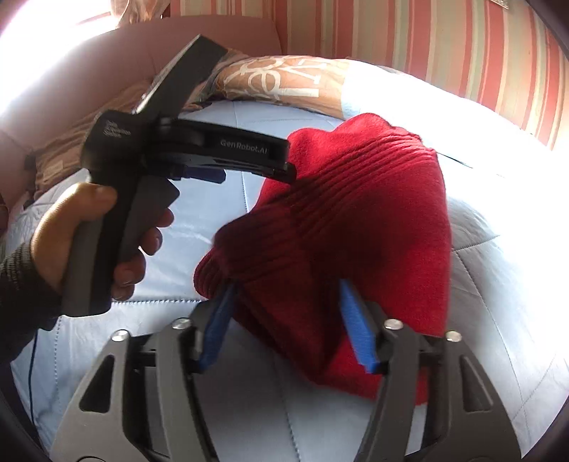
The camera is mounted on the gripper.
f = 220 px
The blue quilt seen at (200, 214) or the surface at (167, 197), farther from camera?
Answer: blue quilt seen at (200, 214)
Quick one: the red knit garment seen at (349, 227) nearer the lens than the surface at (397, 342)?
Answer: No.
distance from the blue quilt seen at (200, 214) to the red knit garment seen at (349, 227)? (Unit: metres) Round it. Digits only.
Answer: 0.19
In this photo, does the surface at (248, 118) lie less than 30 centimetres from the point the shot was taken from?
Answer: No.
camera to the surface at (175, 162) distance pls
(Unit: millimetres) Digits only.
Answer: 118
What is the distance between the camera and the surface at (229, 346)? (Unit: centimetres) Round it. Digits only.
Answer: 15
